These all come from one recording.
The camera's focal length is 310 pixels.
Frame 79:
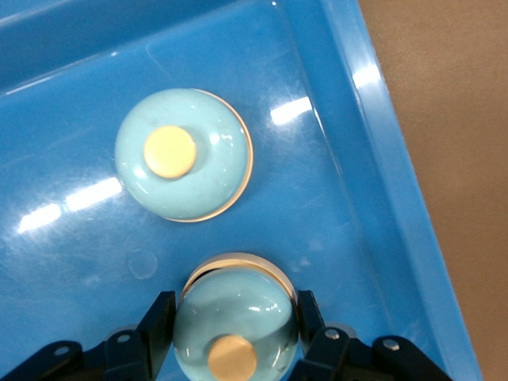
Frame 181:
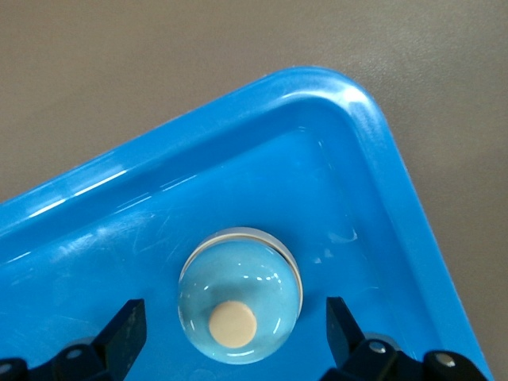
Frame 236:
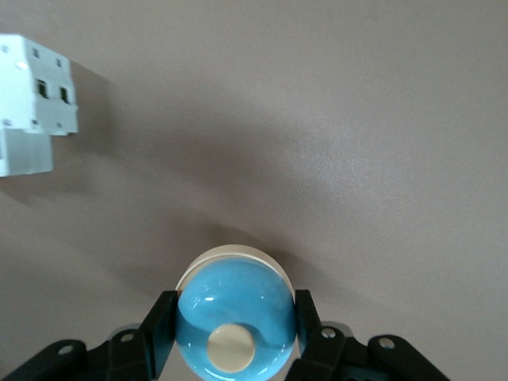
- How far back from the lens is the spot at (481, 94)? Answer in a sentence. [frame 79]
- Relative to the camera, the spot at (481, 94) sits at a depth of 16.2 centimetres.
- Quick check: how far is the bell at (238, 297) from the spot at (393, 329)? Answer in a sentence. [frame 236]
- Taking depth into account, the bell at (238, 297) and the spot at (393, 329) are 12.1 centimetres apart.
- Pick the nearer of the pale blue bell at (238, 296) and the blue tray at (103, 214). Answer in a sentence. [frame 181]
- Comparing how far the pale blue bell at (238, 296) and the blue tray at (103, 214) are from the camera, the nearer is the pale blue bell.
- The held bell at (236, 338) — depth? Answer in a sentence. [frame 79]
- Measured from the camera, the held bell at (236, 338) is 12.1 centimetres away.
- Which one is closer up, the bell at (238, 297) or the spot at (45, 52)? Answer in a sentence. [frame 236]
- Of the two, the bell at (238, 297) and the spot at (45, 52), the one nearest the camera is the bell at (238, 297).
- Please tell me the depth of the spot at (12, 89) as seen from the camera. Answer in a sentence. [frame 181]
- The distance from the camera to the spot at (12, 89) is 16.8 centimetres.
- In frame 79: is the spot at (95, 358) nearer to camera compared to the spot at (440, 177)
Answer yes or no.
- yes
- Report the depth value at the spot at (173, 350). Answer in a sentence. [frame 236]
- The z-distance from the camera to the spot at (173, 350) is 19.5 centimetres.
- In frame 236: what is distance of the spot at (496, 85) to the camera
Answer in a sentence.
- Seen from the camera, the spot at (496, 85) lies at a depth of 17.2 centimetres.
